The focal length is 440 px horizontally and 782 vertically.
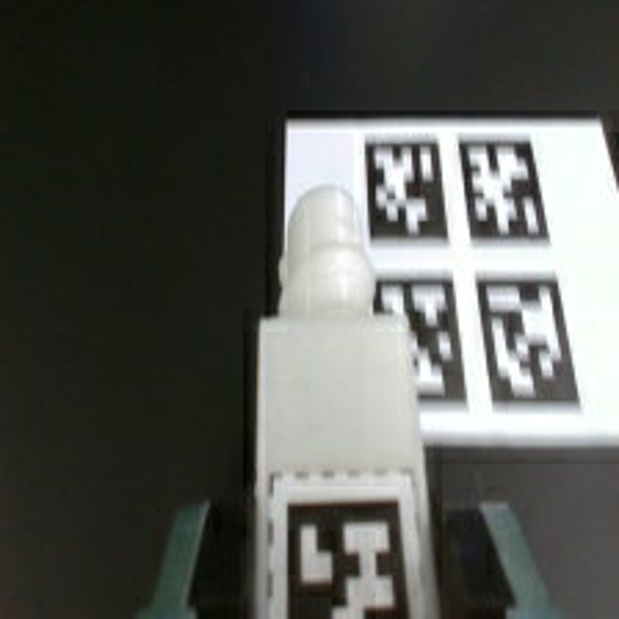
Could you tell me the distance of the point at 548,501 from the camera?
0.217 m

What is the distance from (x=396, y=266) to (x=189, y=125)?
14.8 cm

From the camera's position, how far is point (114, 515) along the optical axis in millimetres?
216

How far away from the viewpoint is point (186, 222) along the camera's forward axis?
269 millimetres

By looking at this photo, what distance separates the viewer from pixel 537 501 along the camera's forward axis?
21.7cm

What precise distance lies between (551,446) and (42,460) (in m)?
0.261

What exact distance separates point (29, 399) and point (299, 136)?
17.9 cm

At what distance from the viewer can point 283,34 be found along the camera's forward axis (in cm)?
32.1

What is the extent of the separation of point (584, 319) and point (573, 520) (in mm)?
70

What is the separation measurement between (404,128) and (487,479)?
0.457 ft

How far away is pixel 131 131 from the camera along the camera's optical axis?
0.292 metres

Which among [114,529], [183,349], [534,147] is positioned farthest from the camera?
[534,147]

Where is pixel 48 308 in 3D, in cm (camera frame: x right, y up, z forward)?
(-15.2, -0.1, 25.1)

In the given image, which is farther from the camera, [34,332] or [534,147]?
[534,147]

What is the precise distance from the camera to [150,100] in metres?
0.300

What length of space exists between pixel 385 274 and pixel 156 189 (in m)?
0.147

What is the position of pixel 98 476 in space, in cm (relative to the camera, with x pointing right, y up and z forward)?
(-10.9, -4.9, 22.2)

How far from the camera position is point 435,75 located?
12.17 inches

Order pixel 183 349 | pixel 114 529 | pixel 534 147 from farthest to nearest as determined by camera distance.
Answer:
1. pixel 534 147
2. pixel 183 349
3. pixel 114 529

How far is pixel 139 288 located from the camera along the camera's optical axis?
0.255m

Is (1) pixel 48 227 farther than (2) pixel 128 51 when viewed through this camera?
No

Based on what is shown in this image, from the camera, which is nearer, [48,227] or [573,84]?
[48,227]

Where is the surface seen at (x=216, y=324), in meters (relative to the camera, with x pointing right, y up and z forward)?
(-0.055, -0.006, 0.248)
